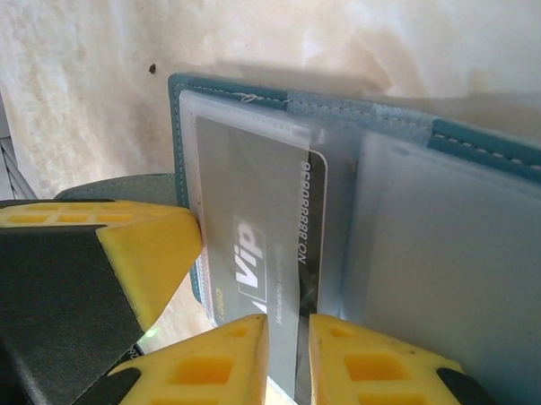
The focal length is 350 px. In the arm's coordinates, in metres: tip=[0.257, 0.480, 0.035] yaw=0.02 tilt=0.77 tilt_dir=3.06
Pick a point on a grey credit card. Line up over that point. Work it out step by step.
Grey credit card: pixel (262, 184)
Where the gripper would land: (304, 319)
Offset right in the image ≈ -0.017 m
Offset up in the image ≈ 0.034 m
Image right, in the arm's axes = (cos(yaw), sin(yaw)) = (cos(0.02), sin(0.02)) = (1.000, 0.020)
Image up, in the arm's axes = (-sin(yaw), cos(yaw)) = (-0.020, 1.000)
Move = offset right × image right + offset up × image up = -0.017 × (1.000, 0.020) + 0.034 × (-0.020, 1.000) = (-0.018, 0.034) m
Goal = tip + move = (0.257, 0.480) + (-0.018, 0.034) = (0.239, 0.514) m
Distance to move = √((-0.018)² + 0.034²) = 0.038 m
Lined up to begin with (within 0.02 m)? 0.038 ≥ 0.02, so no
